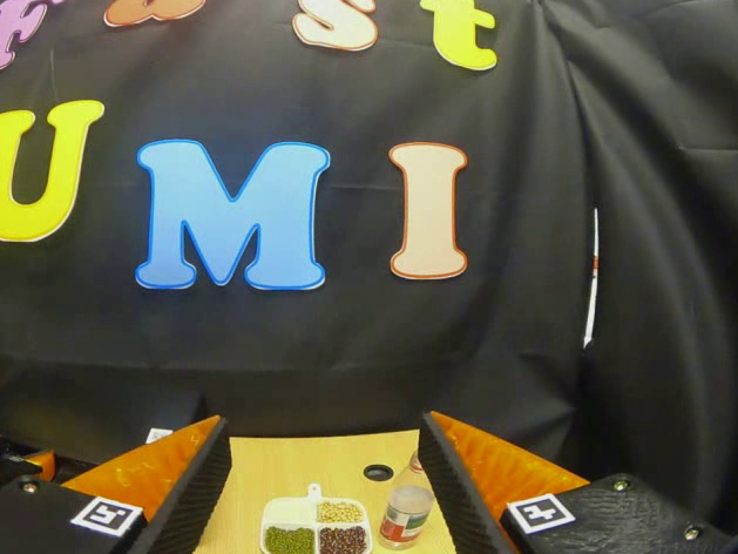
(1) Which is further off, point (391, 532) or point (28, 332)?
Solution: Point (28, 332)
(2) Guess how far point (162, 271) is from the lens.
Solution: 590 mm
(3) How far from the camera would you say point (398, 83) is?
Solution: 709 mm
